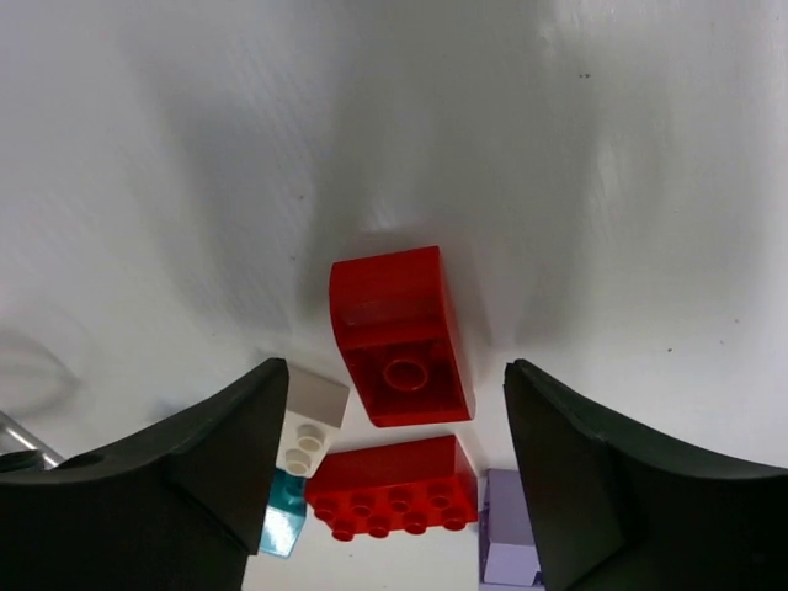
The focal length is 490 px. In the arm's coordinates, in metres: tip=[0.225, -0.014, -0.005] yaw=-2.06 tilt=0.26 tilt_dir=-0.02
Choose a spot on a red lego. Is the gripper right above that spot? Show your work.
Red lego: pixel (392, 310)
Going straight down, the gripper lands at: (393, 371)
Gap right in the image: about 0.001 m
Gap up in the image: about 0.026 m
Image right, in the arm's axes = (cos(yaw), sin(yaw)) = (cos(-2.06), sin(-2.06)) = (-0.470, -0.883)
Image up, in the arm's axes = (-sin(yaw), cos(yaw)) = (0.883, -0.470)
Move = gap right * image right + gap up * image up = 0.001 * (-0.470, -0.883) + 0.026 * (0.883, -0.470) = (0.022, -0.013) m
New position = tip + move = (0.225, -0.014) + (0.022, -0.013) = (0.247, -0.027) m
Distance to move = sqrt(0.022^2 + (-0.013)^2) = 0.026 m
Lined up (within 0.02 m)? 0.026 >= 0.02, so no
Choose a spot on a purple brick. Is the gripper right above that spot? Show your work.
Purple brick: pixel (507, 548)
Going straight down, the gripper lands at: (393, 371)
Gap right in the image: about 0.043 m
Gap up in the image: about -0.071 m
Image right, in the arm's axes = (cos(yaw), sin(yaw)) = (cos(-2.06), sin(-2.06)) = (-0.470, -0.883)
Image up, in the arm's axes = (-sin(yaw), cos(yaw)) = (0.883, -0.470)
Move = gap right * image right + gap up * image up = 0.043 * (-0.470, -0.883) + (-0.071) * (0.883, -0.470) = (-0.083, -0.005) m
New position = tip + move = (0.225, -0.014) + (-0.083, -0.005) = (0.142, -0.019) m
Distance to move = sqrt((-0.083)^2 + (-0.005)^2) = 0.083 m
Lined up (within 0.02 m)? 0.083 >= 0.02, so no
